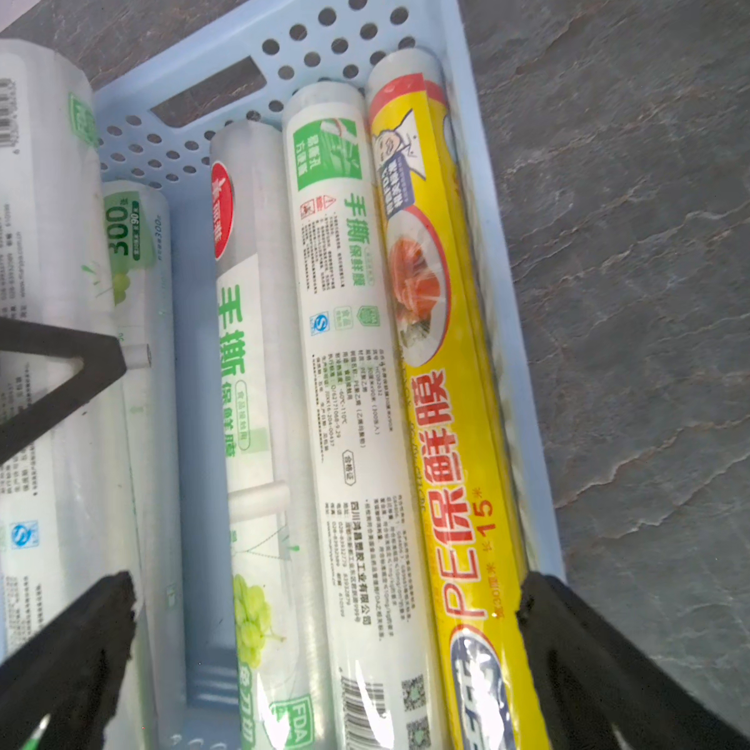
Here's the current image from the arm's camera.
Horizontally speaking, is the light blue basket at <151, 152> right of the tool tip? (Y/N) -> N
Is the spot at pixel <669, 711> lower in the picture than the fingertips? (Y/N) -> Y
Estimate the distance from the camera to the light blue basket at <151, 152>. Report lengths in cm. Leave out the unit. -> 25.6
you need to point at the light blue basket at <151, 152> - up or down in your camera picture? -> up
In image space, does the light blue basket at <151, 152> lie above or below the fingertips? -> above
